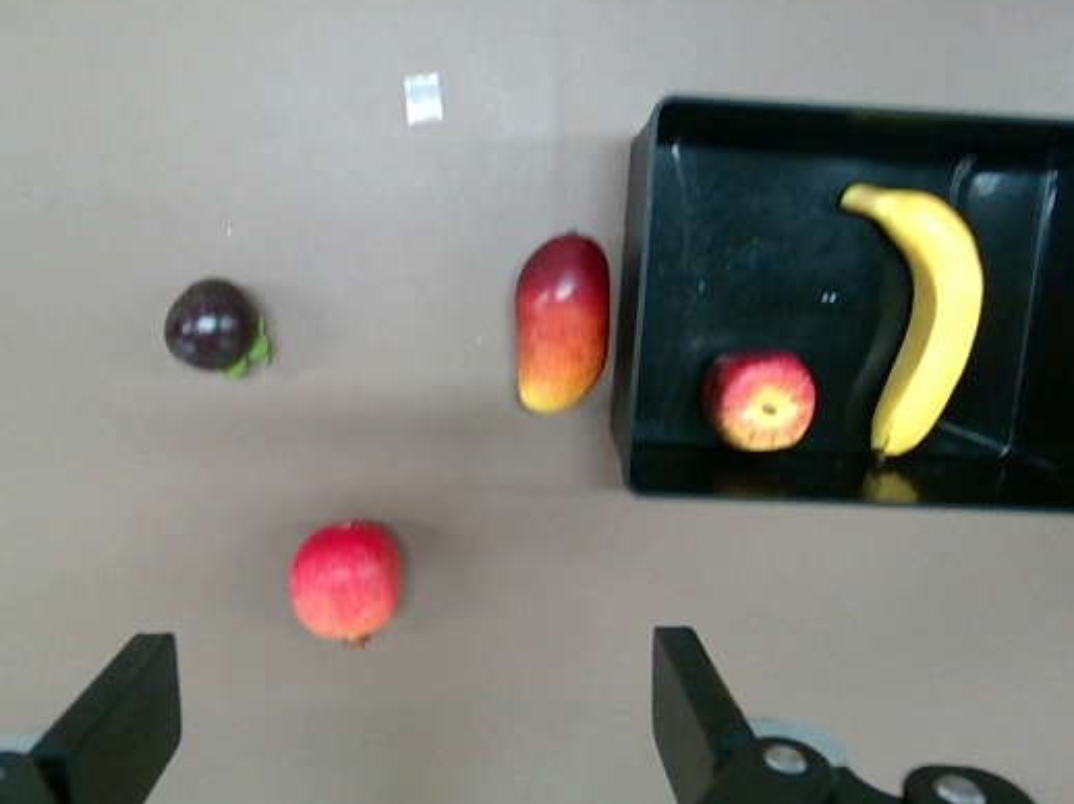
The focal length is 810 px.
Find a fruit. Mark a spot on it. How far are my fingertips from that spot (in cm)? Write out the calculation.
Where the fingertips would meet: at (420, 648), depth ≈ 16.4 cm
Fruit: at (562, 289), depth ≈ 51.2 cm
Ahead = object depth − fingertip depth = 51.2 − 16.4 = 34.8 cm
Right of the fingertips ≈ 6.9 cm
Down from the fingertips ≈ -9.8 cm
Straight-line distance = √(ahead² + right² + down²) = √(34.8² + 6.9² + (-9.8)²) = 36.8 cm
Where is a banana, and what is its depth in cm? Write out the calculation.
Location: (936, 243)
Opposite edges: (905, 189), (934, 421)
Apparent size = √((934 − 905)² + (421 − 189)²) = 234 px
Physical size ≈ 16.2 cm
Distance = focal length × physical size / apparent size = 810 × 16.2 / 234 = 56.1 cm
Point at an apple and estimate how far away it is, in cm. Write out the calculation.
Location: (757, 392)
Opposite edges: (703, 400), (815, 400)
Apparent size = 815 − 703 = 112 px
Physical size ≈ 7.1 cm
Distance = focal length × physical size / apparent size = 810 × 7.1 / 112 = 51.3 cm
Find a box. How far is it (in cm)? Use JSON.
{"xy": [743, 257], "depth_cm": 57.0}
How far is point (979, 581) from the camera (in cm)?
61.0
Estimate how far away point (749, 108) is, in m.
0.463
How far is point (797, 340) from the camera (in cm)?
58.1
